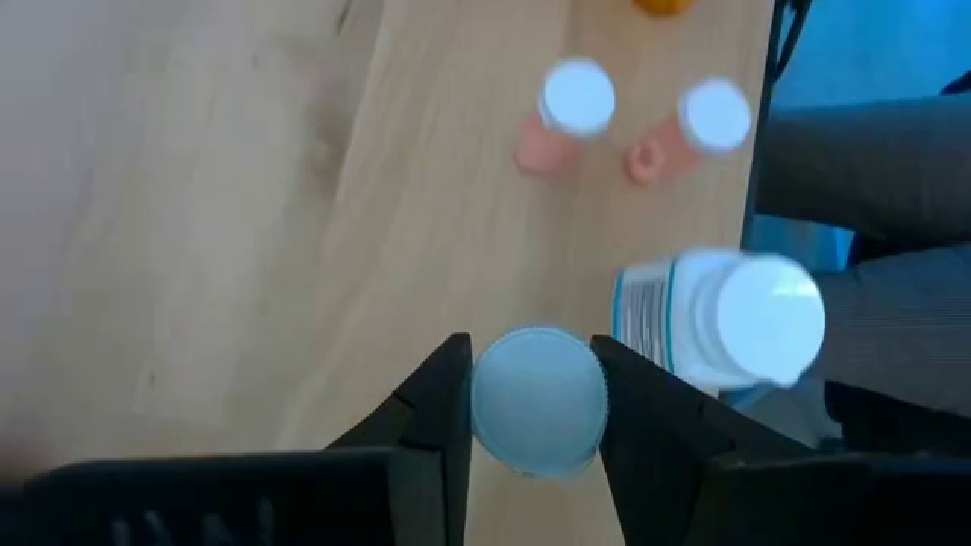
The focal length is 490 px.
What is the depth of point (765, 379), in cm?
14.9
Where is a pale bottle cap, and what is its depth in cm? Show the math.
Location: (537, 399)
Edge pixels: (539, 326), (539, 476)
Apparent size = 476 − 326 = 150 px
Real size ≈ 2.7 cm
Distance = focal length × real size ÷ apparent size = 490 × 2.7 ÷ 150 = 8.8 cm
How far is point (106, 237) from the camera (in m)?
0.241
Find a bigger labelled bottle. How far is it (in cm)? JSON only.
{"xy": [719, 319], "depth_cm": 15.1}
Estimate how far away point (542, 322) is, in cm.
22.8
